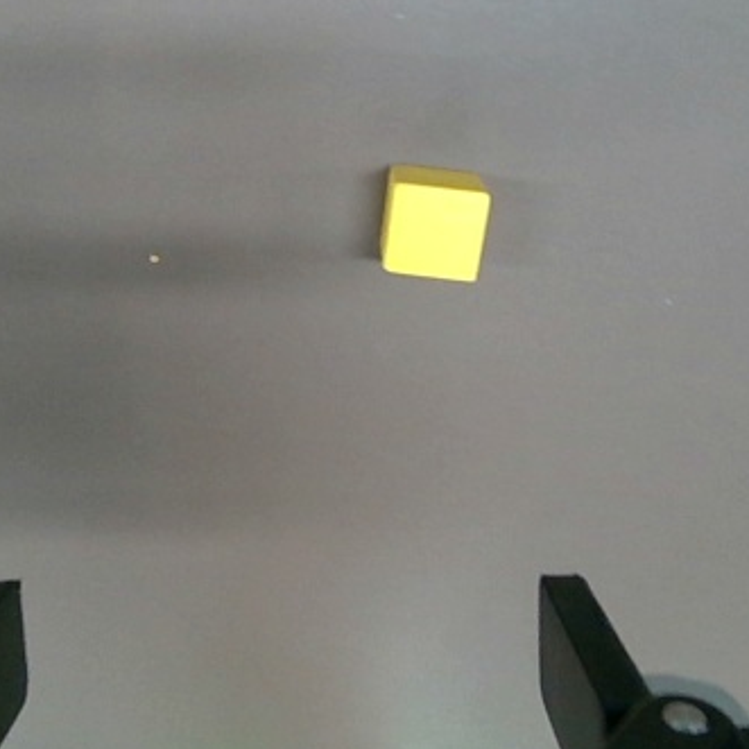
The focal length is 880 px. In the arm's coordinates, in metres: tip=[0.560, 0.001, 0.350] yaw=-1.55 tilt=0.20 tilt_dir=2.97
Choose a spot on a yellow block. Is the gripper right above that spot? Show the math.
Yellow block: at (437, 209)
Where the gripper would land: (338, 191)
Gap right in the image ≈ 0.052 m
Gap up in the image ≈ 0.001 m
Image right, in the arm's axes = (cos(yaw), sin(yaw)) = (cos(-1.55), sin(-1.55)) = (0.021, -1.000)
Image up, in the arm's axes = (-sin(yaw), cos(yaw)) = (1.000, 0.021)
Move = gap right * image right + gap up * image up = 0.052 * (0.021, -1.000) + 0.001 * (1.000, 0.021) = (0.002, -0.052) m
Target = tip + move = (0.560, 0.001) + (0.002, -0.052) = (0.562, -0.051) m
Distance to move = sqrt(0.002^2 + (-0.052)^2) = 0.052 m
Lined up (within 0.02 m)? 0.052 >= 0.02, so no
